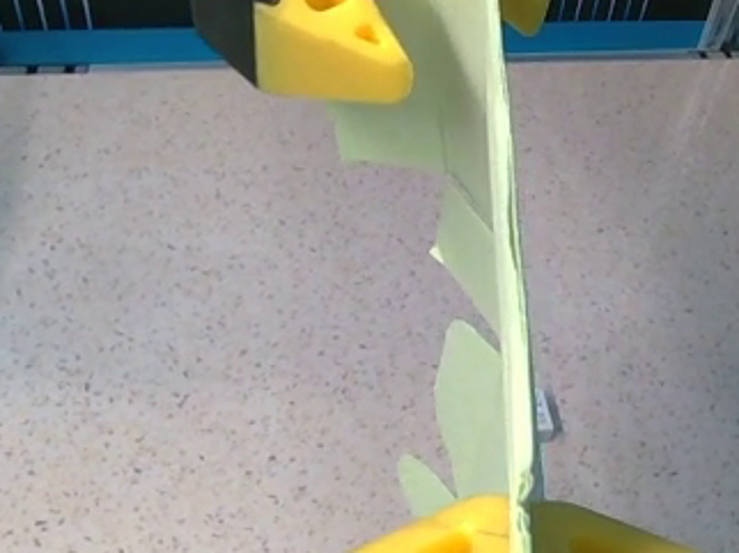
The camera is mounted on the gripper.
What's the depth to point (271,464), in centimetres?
Maybe 55.0 cm.

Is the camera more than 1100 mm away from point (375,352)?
No.

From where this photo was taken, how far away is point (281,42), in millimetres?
The depth is 207 mm.

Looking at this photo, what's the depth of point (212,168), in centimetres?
The camera is 71.1 cm from point (212,168).

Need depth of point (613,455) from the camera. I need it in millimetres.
About 560 mm.

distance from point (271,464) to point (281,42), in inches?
15.0 in

